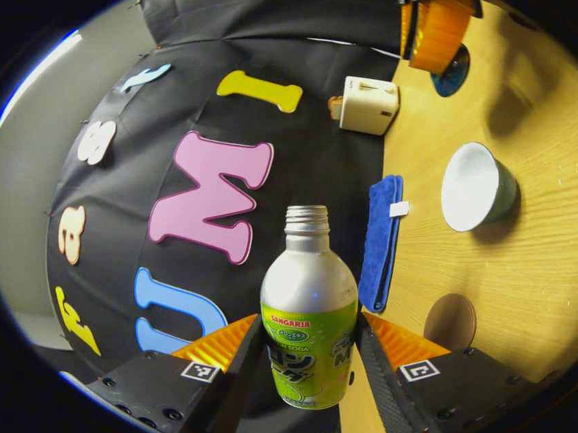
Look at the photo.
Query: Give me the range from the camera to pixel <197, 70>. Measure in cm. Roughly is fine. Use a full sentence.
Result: The range from the camera to pixel <197, 70> is 56 centimeters.
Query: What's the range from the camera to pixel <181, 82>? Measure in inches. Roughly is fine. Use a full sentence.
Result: Pixel <181, 82> is at a depth of 22 inches.
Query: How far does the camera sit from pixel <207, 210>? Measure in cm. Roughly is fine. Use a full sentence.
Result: Pixel <207, 210> lies at roughly 50 centimeters from the camera.
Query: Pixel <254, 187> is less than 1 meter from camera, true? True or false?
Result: True
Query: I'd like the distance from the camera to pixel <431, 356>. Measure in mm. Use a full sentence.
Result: The camera sees pixel <431, 356> at a depth of 68 millimeters.
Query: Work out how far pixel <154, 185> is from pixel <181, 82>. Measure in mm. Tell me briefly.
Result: Straight-line distance, pixel <154, 185> to pixel <181, 82>: 433 millimeters.
